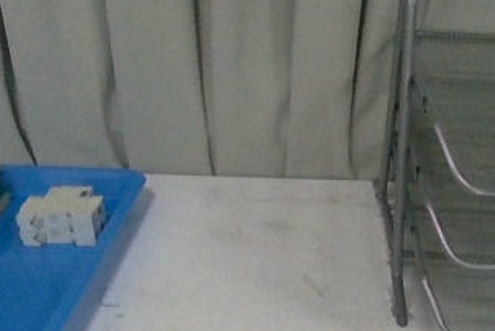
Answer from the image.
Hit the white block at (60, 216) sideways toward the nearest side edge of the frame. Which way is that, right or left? left
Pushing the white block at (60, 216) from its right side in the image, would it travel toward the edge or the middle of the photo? the edge
